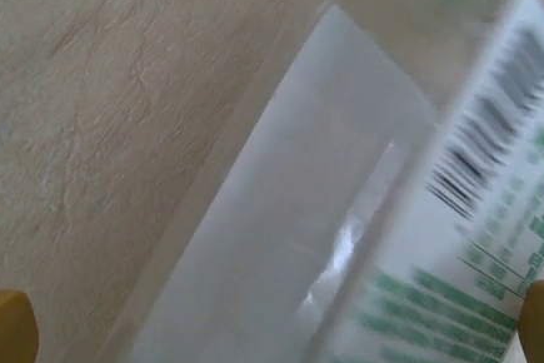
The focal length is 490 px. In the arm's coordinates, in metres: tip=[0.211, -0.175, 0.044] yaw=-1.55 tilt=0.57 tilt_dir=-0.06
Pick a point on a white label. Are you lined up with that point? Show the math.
White label: pixel (417, 344)
Where the gripper would land: (267, 279)
Gap right in the picture ≈ 0.022 m
Gap up in the picture ≈ -0.002 m
Picture right, in the arm's axes = (cos(yaw), sin(yaw)) = (cos(-1.55), sin(-1.55)) = (0.021, -1.000)
Picture up, in the arm's axes = (-sin(yaw), cos(yaw)) = (1.000, 0.021)
Move = gap right × picture right + gap up × picture up = 0.022 × (0.021, -1.000) + (-0.002) × (1.000, 0.021) = (-0.002, -0.022) m
Target = tip + move = (0.211, -0.175) + (-0.002, -0.022) = (0.209, -0.197) m
Distance to move = √((-0.002)² + (-0.022)²) = 0.022 m
Lined up (within 0.02 m)? 0.022 ≥ 0.02, so no
